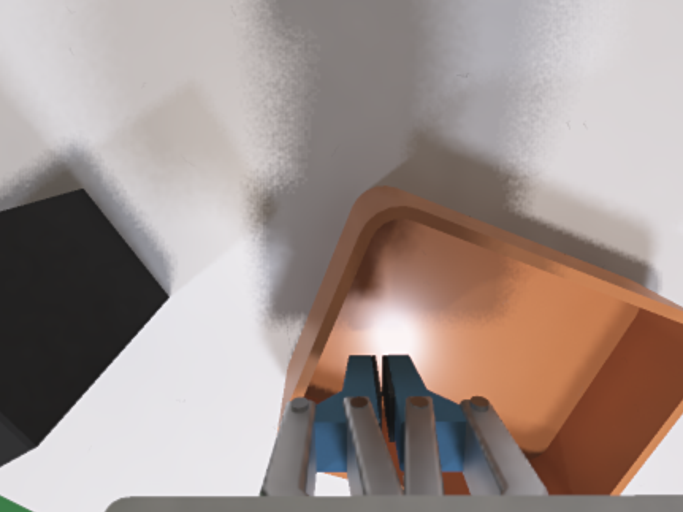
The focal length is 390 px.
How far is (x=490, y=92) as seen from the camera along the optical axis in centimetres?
13.7

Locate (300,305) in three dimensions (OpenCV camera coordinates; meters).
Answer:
(-0.017, 0.020, 0.161)

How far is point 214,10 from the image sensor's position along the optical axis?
0.126 metres

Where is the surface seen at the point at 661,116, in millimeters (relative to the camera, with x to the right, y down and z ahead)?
(115, -50, 142)

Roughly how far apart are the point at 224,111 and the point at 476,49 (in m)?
0.089

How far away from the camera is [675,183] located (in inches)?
5.91

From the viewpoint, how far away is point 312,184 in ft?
0.477

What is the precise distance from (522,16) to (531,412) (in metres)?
0.160

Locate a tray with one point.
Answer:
(507, 338)

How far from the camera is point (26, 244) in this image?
10.8cm

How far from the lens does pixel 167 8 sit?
0.410ft

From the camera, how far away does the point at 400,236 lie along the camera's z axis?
15.0 cm

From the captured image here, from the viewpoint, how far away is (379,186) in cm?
14.6

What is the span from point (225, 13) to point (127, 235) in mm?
86
